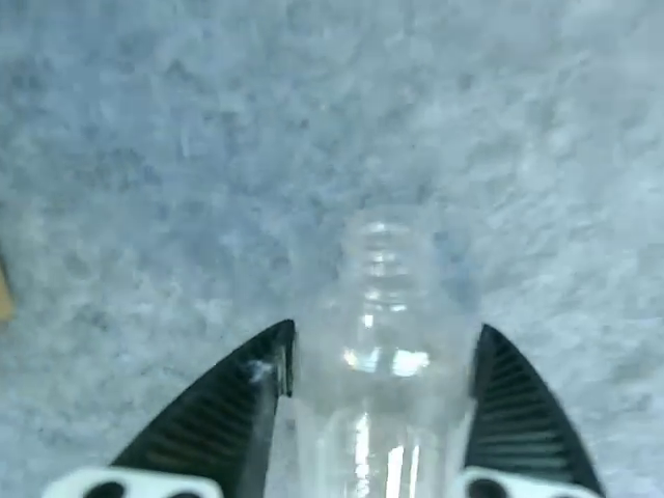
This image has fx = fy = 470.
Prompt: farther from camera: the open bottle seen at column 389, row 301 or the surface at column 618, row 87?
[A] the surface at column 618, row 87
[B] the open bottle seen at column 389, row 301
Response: [B] the open bottle seen at column 389, row 301

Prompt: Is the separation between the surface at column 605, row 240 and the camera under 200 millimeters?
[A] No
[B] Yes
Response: [B] Yes

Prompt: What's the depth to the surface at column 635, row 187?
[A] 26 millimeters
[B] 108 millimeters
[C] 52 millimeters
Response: [B] 108 millimeters

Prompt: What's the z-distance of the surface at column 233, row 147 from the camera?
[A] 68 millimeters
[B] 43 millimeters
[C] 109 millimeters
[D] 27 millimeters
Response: [C] 109 millimeters

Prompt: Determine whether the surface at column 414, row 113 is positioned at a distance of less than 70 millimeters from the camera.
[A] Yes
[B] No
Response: [B] No

